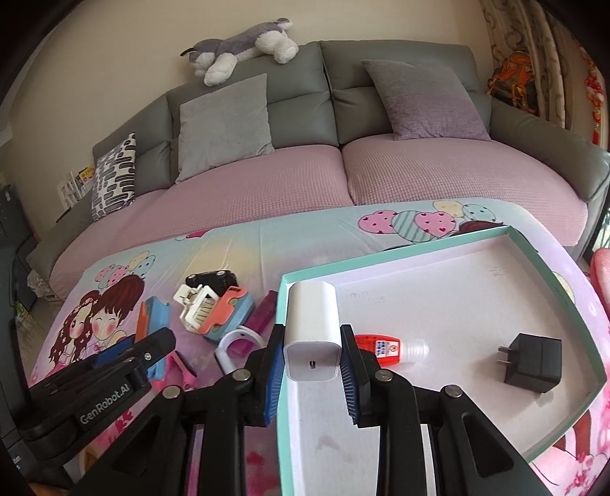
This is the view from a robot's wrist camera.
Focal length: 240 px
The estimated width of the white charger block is 1.0 inches.
